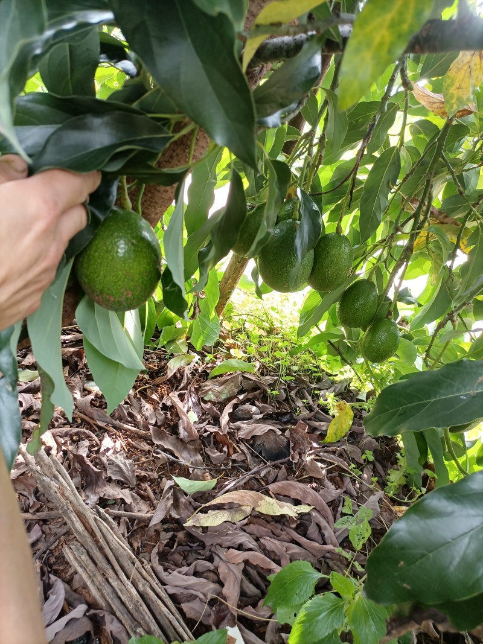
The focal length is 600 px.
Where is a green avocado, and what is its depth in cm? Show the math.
Position in the image: (121, 262)
Opposite edges: (110, 309), (131, 210)
Size in pixels = √((131 − 110)² + (309 − 210)²) = 101 px
Real size ≈ 9.3 cm
Depth = focal length × real size ÷ size in pixels = 600 × 9.3 ÷ 101 = 55.2 cm
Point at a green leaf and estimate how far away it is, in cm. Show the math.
Position in the image: (51, 338)
Opposite edges: (58, 270), (69, 419)
Size in pixels = √((69 − 58)² + (419 − 270)²) = 149 px
Real size ≈ 13.1 cm
Depth = focal length × real size ÷ size in pixels = 600 × 13.1 ÷ 149 = 52.8 cm
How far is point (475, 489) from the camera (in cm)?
57.0
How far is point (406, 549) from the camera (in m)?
0.538
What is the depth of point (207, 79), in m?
0.443
